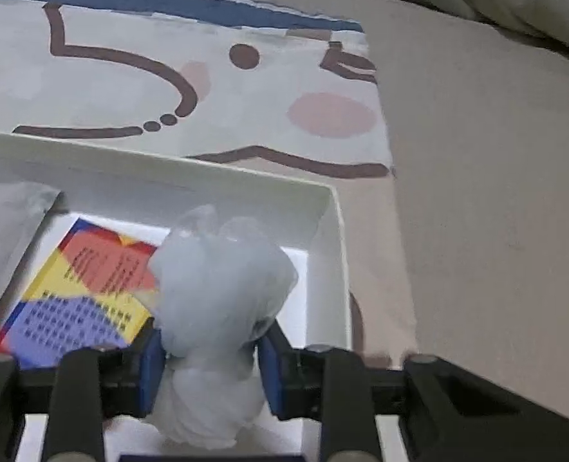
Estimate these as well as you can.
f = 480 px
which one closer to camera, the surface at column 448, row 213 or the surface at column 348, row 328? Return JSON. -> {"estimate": "surface at column 348, row 328"}
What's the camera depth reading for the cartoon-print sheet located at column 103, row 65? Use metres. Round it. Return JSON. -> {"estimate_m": 0.33}
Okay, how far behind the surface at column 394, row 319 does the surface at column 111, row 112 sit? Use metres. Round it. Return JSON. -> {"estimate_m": 0.08}
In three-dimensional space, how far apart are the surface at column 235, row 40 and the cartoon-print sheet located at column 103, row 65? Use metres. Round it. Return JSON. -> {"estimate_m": 0.11}
